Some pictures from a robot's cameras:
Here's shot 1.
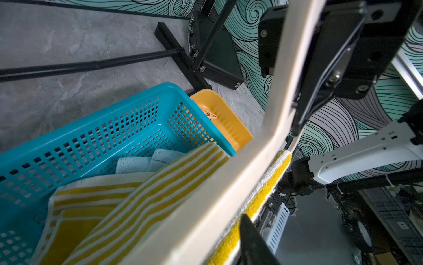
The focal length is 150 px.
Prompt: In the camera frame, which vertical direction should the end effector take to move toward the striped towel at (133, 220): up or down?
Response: Down

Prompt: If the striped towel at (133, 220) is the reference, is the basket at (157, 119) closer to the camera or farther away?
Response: Farther

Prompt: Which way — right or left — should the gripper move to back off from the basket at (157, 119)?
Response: Right

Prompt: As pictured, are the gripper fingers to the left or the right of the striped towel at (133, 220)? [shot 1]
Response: Right

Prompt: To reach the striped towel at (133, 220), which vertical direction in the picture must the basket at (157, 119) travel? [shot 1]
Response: Down

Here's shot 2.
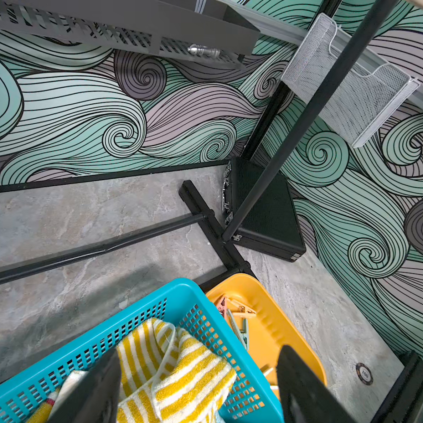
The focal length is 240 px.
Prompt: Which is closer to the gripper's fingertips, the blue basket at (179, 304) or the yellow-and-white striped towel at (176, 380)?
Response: The yellow-and-white striped towel

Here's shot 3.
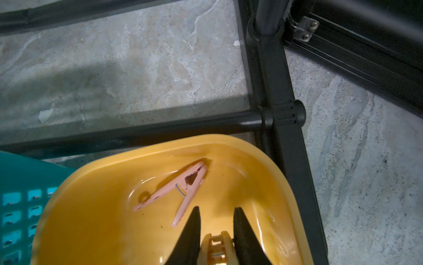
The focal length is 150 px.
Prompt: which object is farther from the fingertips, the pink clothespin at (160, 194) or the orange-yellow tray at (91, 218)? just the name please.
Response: The orange-yellow tray

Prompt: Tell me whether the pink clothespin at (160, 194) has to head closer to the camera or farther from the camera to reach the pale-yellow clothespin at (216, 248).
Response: Closer

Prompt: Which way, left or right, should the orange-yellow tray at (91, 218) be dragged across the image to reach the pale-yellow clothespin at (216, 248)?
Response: Right

